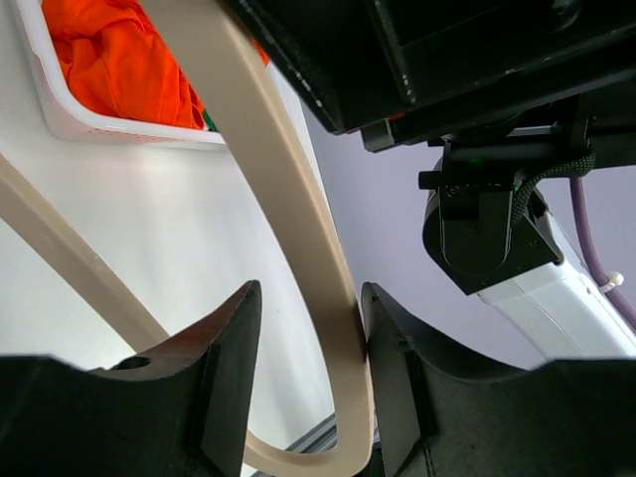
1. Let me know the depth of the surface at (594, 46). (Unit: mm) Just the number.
97
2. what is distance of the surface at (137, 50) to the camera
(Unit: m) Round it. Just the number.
0.38
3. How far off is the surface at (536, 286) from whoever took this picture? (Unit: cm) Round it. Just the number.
22
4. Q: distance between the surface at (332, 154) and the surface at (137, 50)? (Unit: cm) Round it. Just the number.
57
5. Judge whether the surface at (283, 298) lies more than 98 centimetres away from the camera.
No.
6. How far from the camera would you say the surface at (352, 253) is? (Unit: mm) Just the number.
884
